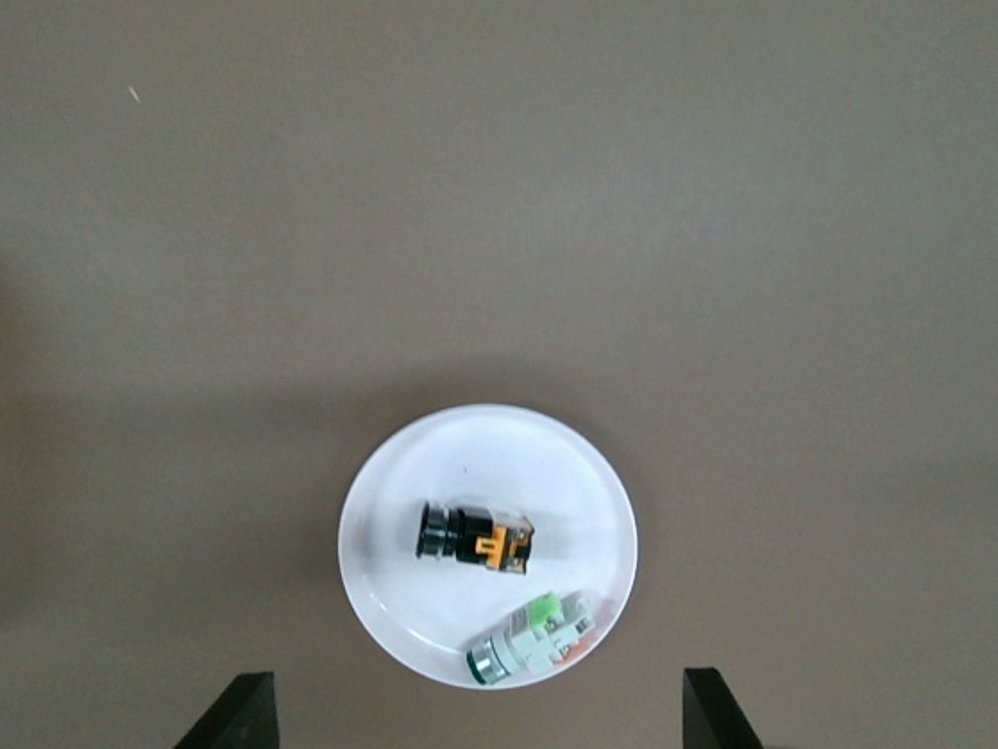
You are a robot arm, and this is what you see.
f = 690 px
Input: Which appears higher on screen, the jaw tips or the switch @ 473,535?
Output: The switch @ 473,535.
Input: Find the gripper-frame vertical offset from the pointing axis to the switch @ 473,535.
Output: 2.8 cm down.
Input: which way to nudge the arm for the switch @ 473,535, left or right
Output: Left.
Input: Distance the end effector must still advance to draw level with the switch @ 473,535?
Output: 23.6 cm.
